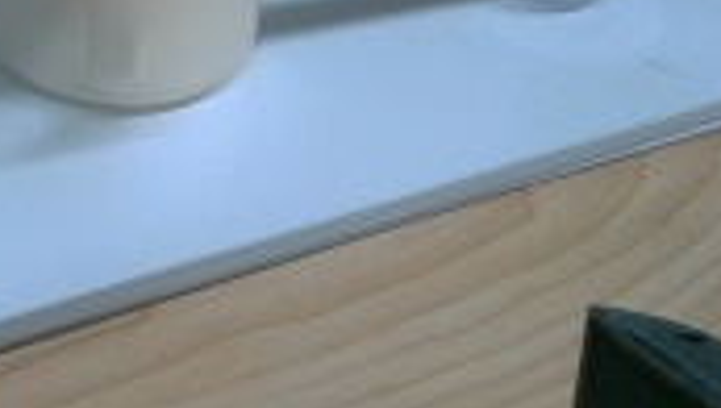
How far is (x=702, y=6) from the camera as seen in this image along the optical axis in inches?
15.19

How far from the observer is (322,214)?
0.814 feet

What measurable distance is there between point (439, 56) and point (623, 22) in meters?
0.083

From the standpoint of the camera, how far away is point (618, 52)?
1.135 ft

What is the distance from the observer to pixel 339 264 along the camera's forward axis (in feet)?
0.849

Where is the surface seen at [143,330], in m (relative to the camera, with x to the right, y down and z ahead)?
(-0.055, 0.032, 0.223)

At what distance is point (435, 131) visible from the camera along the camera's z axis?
0.942 feet

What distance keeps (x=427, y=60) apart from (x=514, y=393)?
121mm

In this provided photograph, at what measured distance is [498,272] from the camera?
0.272m

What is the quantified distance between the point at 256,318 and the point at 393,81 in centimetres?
10.1

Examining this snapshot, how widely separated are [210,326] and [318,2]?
0.140 meters

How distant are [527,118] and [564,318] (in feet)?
0.228

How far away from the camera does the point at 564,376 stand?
0.818ft

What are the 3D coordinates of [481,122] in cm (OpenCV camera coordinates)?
(3.5, -2.4, 29.6)

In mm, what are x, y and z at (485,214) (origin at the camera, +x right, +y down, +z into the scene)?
(36, 4, 291)

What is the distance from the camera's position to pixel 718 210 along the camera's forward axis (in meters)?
0.320

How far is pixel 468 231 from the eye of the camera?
282mm

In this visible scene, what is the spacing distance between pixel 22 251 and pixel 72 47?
0.059 meters
